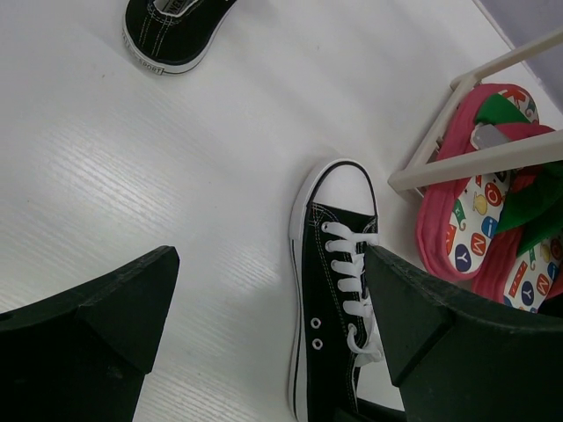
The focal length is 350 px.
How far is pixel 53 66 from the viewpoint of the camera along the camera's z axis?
0.257 meters

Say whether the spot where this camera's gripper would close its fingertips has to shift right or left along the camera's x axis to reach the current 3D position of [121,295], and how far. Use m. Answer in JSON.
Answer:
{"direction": "left", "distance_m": 0.042}

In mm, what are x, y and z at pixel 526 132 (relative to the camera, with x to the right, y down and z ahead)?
(251, -87, 353)

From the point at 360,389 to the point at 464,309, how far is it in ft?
1.029

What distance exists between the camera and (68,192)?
0.256 metres

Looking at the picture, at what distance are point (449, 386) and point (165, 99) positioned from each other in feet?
0.946

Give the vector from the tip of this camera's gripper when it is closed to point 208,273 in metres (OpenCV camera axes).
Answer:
(-0.058, 0.033, 0.145)

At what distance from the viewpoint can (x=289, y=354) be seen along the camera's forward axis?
1.051ft

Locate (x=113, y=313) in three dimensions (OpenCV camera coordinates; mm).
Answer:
(-48, 27, 96)

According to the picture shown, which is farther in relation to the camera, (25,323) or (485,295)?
(485,295)

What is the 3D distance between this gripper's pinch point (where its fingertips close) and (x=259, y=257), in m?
0.168

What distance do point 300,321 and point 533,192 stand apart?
27.7 centimetres

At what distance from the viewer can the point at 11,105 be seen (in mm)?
245

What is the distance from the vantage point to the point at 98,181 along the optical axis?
0.868ft

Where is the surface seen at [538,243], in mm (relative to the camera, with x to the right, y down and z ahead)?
(267, 29, 357)

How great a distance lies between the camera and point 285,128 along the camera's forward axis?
0.336m

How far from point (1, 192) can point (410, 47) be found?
1.432 feet

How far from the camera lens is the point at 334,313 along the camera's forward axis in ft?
0.923

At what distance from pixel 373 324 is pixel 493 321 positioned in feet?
0.710

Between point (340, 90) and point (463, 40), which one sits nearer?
point (340, 90)

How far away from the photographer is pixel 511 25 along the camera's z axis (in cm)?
49.0

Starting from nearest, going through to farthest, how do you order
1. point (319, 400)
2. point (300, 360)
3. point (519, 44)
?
point (319, 400), point (300, 360), point (519, 44)

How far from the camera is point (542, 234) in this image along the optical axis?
35.5cm

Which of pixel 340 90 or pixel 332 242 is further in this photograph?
pixel 340 90

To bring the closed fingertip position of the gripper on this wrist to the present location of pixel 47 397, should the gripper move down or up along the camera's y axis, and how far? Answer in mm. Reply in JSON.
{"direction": "down", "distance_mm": 22}

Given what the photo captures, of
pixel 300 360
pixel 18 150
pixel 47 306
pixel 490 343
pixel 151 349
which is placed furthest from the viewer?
pixel 300 360

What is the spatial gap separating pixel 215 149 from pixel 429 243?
0.217m
